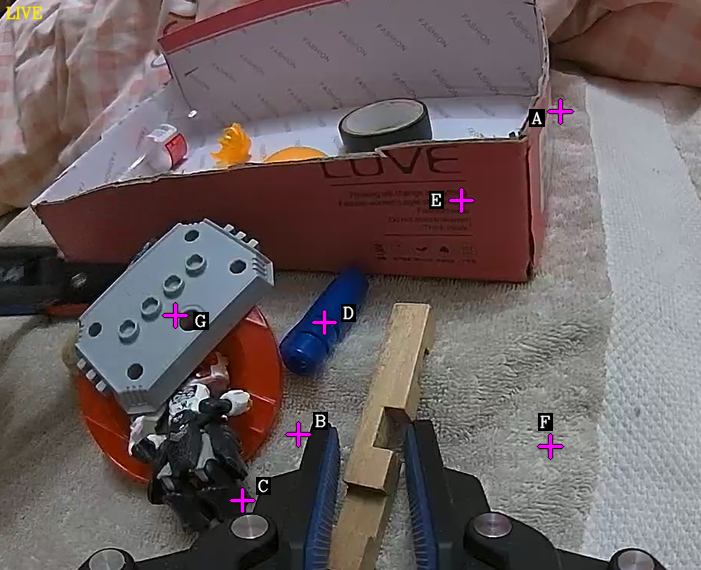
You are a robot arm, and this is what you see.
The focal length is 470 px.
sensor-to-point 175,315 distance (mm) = 132
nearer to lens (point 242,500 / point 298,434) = point 242,500
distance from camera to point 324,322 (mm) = 144
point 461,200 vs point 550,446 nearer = point 550,446
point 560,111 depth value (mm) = 227
